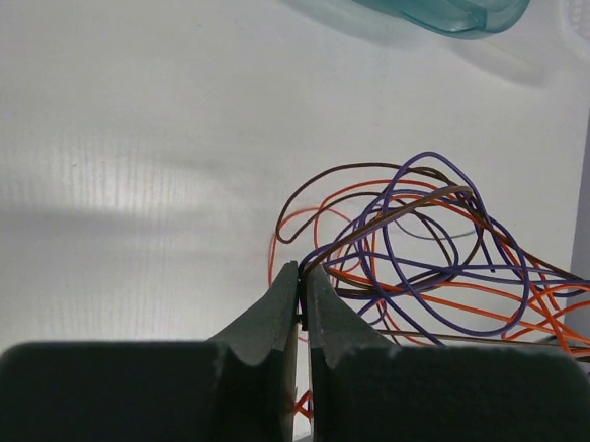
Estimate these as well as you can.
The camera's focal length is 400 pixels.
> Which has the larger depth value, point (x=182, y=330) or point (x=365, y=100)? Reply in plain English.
That's point (x=365, y=100).
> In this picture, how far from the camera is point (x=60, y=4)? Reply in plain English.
0.207 meters from the camera.
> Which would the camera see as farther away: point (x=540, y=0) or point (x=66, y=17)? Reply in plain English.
Point (x=540, y=0) is further.
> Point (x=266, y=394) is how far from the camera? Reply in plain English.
The depth is 0.052 meters.
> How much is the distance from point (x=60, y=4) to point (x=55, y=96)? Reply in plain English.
0.048 meters
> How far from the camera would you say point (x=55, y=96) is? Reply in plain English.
The camera is 0.210 meters from point (x=55, y=96).
